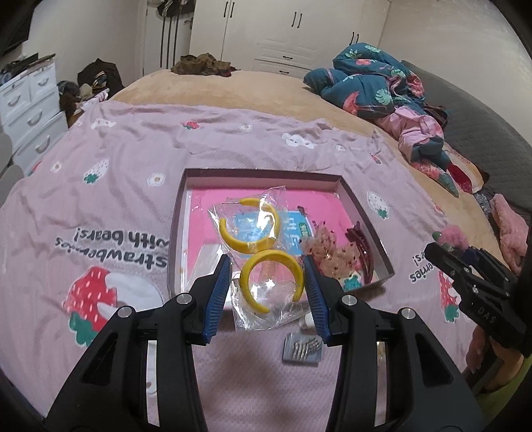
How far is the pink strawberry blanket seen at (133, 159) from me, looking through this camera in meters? 0.35 metres
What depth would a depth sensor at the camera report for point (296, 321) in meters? 0.22 metres
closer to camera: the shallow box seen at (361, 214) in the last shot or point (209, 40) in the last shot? the shallow box seen at (361, 214) in the last shot
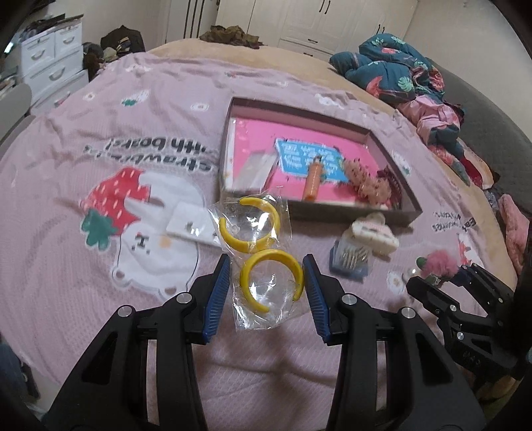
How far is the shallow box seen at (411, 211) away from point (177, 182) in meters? 0.32 metres
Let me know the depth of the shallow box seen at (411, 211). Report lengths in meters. 0.24 metres
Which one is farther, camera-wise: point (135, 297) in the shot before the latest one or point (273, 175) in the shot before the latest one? point (273, 175) in the shot before the latest one
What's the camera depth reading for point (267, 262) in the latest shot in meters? 0.11 metres
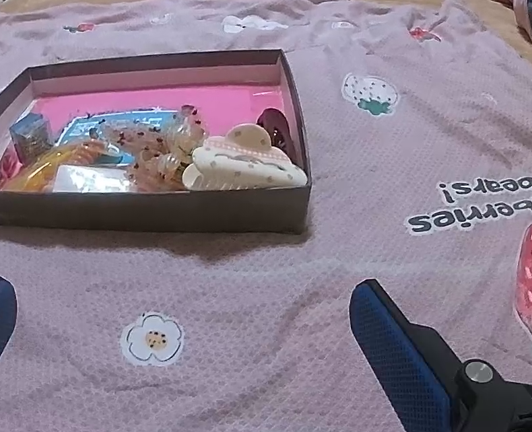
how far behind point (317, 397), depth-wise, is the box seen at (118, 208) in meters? 0.08 metres
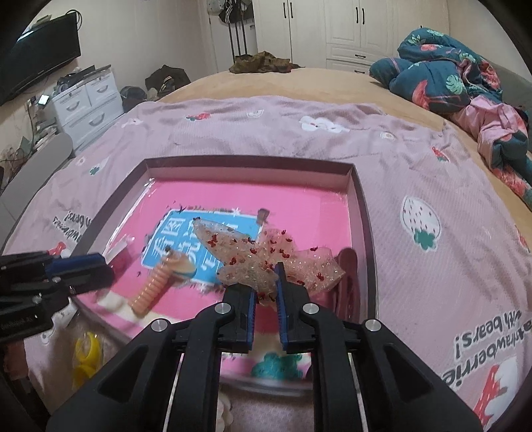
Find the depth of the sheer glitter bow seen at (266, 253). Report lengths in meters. 0.14 metres
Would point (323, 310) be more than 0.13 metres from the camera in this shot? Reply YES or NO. NO
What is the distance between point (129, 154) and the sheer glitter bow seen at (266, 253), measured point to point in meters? 0.39 metres
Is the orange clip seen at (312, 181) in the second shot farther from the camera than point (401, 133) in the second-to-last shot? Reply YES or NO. NO
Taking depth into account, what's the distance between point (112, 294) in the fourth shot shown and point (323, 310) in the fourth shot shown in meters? 0.21 metres
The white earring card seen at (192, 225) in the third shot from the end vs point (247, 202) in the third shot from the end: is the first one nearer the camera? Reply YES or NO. NO
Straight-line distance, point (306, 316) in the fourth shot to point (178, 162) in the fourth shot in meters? 0.26 metres
